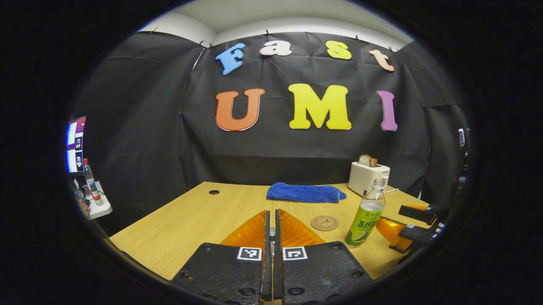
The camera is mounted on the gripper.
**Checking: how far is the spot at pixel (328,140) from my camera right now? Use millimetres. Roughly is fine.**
About 643mm

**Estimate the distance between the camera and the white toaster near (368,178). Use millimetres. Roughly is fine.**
About 456mm

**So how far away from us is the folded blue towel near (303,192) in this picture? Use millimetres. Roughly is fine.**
About 539mm

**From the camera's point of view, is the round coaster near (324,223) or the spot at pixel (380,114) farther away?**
The spot at pixel (380,114)

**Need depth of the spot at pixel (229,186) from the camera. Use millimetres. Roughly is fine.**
About 678mm

